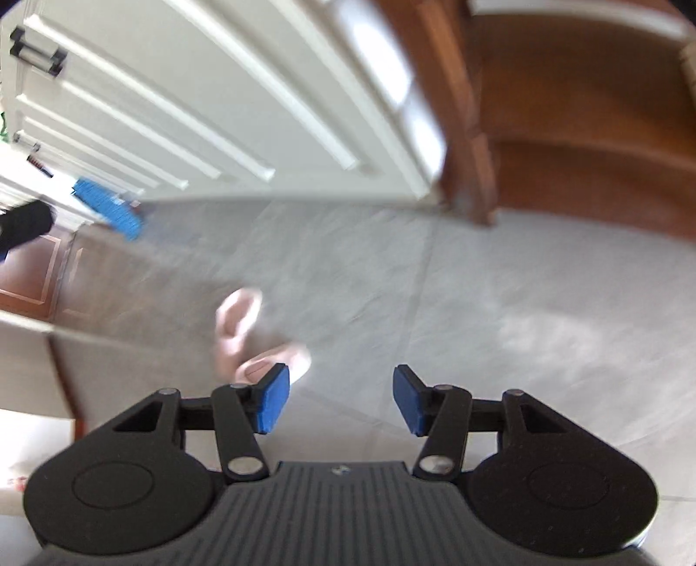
the surface at (201, 196) distance to camera ... 89.8 cm
point-to-point distance the surface at (448, 214)–the surface at (539, 392) ... 39.3 cm
depth offset the surface at (448, 214) relative to the surface at (573, 417) ... 21.1 cm
3D dist the surface at (201, 196) to the surface at (573, 417) ... 107.9 cm
